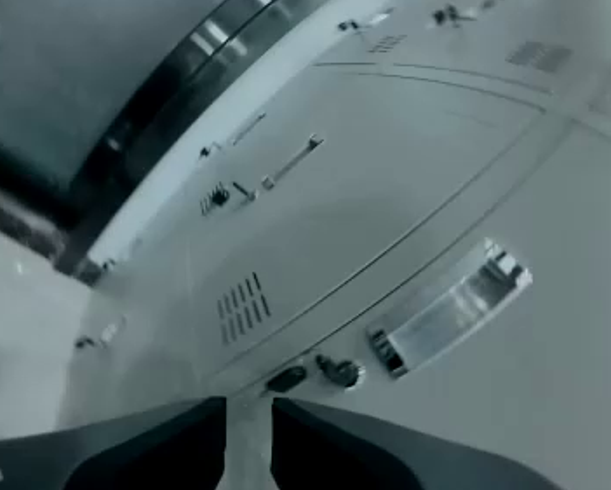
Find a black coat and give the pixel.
No black coat in this image
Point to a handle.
444,314
